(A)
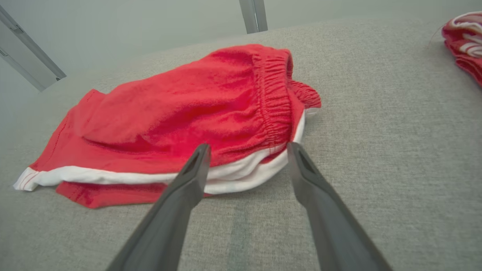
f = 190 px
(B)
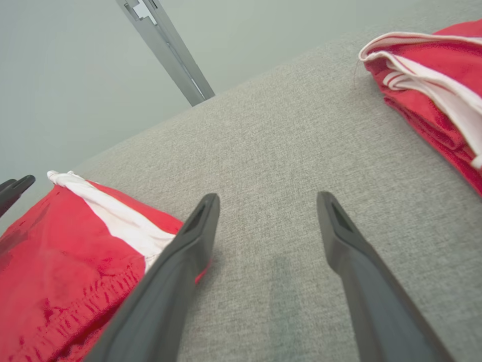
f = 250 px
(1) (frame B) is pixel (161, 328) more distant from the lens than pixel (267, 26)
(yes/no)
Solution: no
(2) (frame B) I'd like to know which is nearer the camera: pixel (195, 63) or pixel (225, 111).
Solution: pixel (225, 111)
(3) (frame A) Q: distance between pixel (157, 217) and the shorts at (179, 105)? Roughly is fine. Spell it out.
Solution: nine centimetres
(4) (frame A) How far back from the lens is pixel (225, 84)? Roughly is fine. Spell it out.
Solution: fourteen centimetres
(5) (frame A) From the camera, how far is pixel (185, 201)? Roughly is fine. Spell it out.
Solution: eight centimetres
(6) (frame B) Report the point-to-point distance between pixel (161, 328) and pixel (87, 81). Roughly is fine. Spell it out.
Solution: sixty-nine centimetres
